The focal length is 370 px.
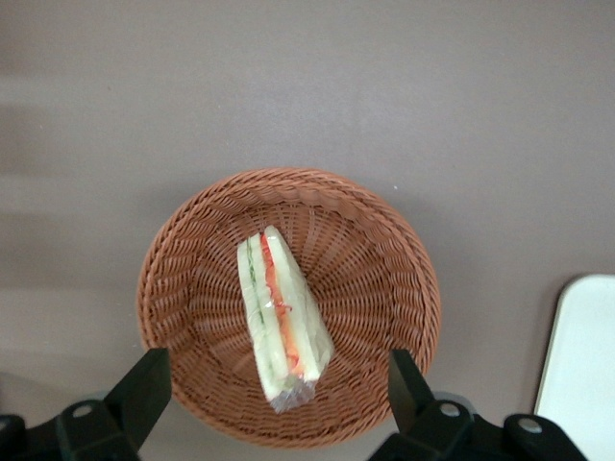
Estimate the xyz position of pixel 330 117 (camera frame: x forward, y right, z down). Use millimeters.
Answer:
(368, 20, -117)

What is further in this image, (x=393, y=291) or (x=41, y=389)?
(x=41, y=389)

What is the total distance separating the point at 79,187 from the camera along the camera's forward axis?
0.389 metres

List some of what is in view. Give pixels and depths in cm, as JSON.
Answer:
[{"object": "basket", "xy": [356, 298], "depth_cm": 39.5}]

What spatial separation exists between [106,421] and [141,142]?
0.333 m

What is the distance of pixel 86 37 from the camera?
1.172 feet

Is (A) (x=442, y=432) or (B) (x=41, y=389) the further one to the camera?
(B) (x=41, y=389)

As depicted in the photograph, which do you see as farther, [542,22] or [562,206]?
[562,206]

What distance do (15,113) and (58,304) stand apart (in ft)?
0.678

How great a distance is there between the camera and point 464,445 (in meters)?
0.094

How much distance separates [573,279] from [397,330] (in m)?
0.199

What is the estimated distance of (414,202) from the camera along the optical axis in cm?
38.5

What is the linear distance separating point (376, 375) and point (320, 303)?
0.097m

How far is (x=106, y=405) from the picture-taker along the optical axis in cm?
11.1

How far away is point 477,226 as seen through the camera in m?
0.389

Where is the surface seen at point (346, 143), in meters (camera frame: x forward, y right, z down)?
(0.373, 0.036, -0.092)

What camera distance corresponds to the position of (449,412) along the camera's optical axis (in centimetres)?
10.2

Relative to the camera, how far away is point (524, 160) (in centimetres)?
37.4
